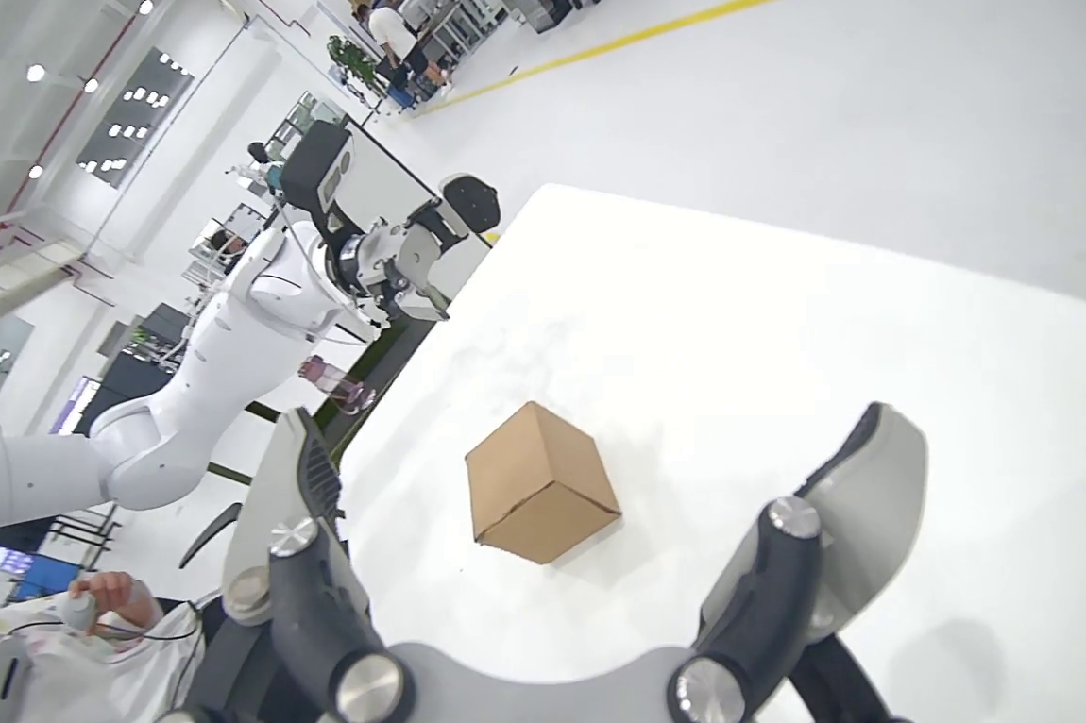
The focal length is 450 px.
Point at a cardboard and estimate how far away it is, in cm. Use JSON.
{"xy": [541, 492], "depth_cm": 30.5}
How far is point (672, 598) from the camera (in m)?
0.291
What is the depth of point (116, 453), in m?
0.456
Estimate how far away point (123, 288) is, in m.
4.608
